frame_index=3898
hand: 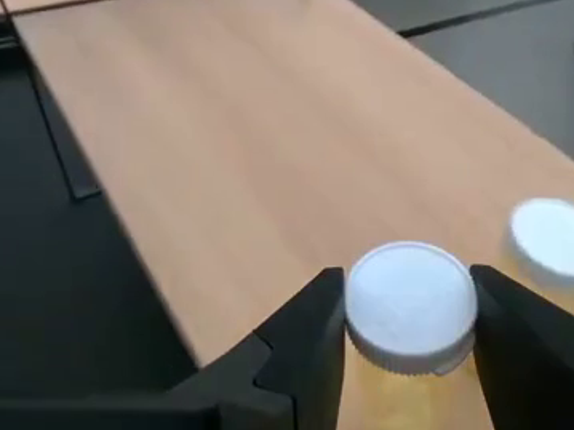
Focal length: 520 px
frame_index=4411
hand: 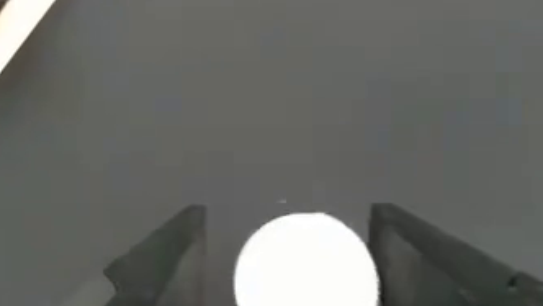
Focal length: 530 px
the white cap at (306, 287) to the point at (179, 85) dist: 99 millimeters
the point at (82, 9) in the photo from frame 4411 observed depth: 189 millimeters
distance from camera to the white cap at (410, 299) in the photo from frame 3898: 98 millimeters
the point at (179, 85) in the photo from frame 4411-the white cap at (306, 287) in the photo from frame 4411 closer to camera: the white cap at (306, 287) in the photo from frame 4411
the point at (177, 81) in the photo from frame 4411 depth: 180 millimeters
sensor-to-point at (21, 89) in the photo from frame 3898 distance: 517 millimeters
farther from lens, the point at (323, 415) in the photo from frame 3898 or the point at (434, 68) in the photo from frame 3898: the point at (434, 68) in the photo from frame 3898
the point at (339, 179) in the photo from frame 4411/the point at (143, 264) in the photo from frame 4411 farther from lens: the point at (339, 179) in the photo from frame 4411
